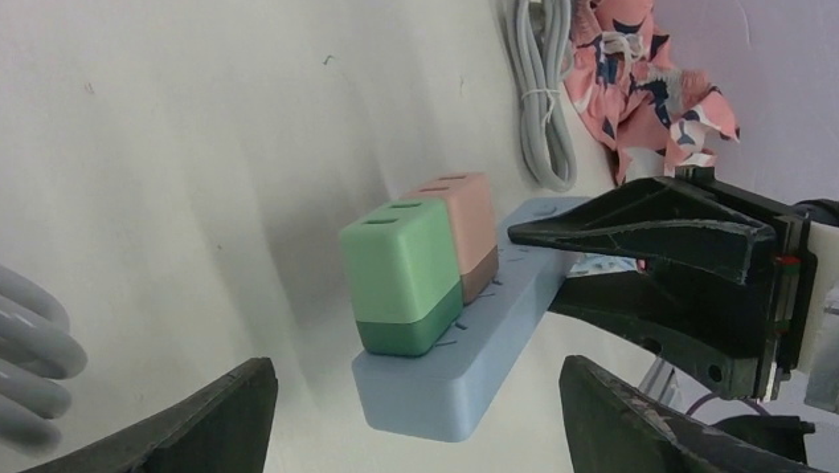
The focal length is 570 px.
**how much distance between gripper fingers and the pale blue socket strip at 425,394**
3.0 centimetres

